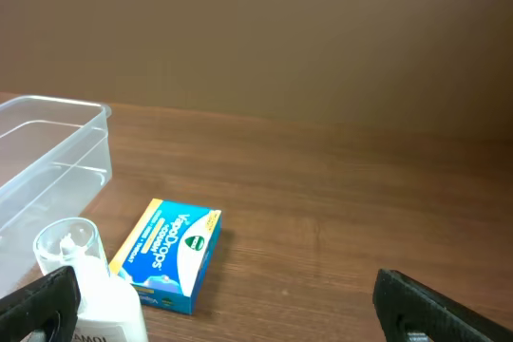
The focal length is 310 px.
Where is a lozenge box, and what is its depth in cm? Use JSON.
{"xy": [164, 255], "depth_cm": 28.3}
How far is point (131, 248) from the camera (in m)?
0.288
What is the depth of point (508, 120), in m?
0.575
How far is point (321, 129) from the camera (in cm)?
59.3
